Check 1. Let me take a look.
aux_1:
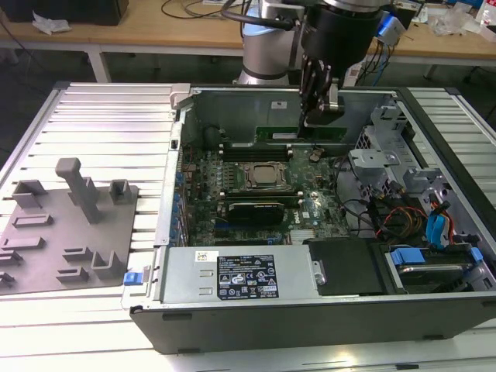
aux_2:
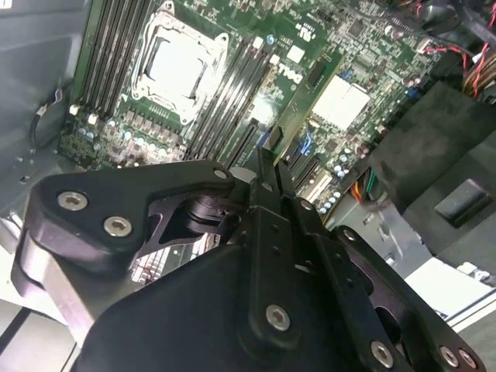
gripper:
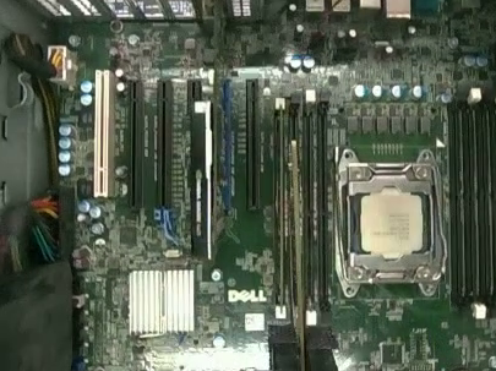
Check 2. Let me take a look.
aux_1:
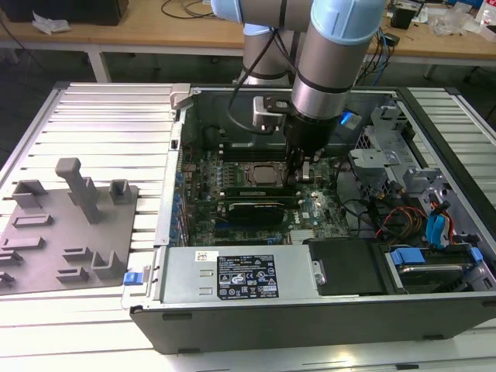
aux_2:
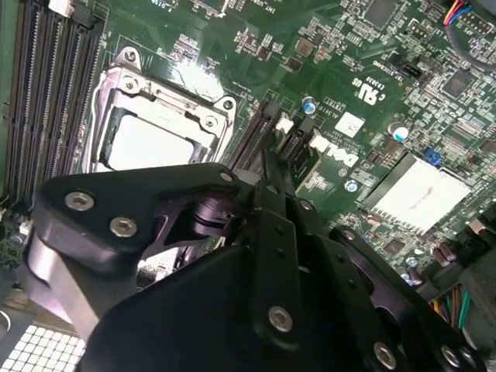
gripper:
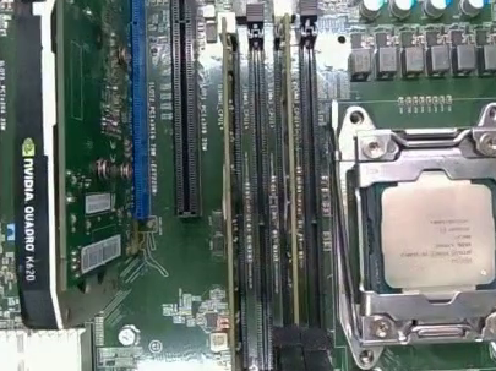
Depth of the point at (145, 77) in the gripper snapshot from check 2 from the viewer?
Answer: The scene depth at the point at (145, 77) in the gripper snapshot from check 2 is 19.4 centimetres.
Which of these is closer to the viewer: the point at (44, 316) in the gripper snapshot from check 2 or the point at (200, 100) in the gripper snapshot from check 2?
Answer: Between the point at (200, 100) in the gripper snapshot from check 2 and the point at (44, 316) in the gripper snapshot from check 2, the nearer to the camera turns out to be the point at (44, 316) in the gripper snapshot from check 2.
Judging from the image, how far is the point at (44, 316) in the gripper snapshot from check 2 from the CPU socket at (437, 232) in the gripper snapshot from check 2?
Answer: Measured in 3D, the distance from the point at (44, 316) in the gripper snapshot from check 2 to the CPU socket at (437, 232) in the gripper snapshot from check 2 is 13.7 centimetres.
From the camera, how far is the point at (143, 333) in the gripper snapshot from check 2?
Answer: The distance between the lens and the point at (143, 333) in the gripper snapshot from check 2 is 19.6 centimetres.
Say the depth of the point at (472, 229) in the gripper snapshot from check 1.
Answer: The z-distance from the camera to the point at (472, 229) in the gripper snapshot from check 1 is 33.6 centimetres.
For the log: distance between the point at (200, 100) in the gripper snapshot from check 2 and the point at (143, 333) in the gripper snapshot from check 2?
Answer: The vector from the point at (200, 100) in the gripper snapshot from check 2 to the point at (143, 333) in the gripper snapshot from check 2 has a length of 9.5 centimetres.
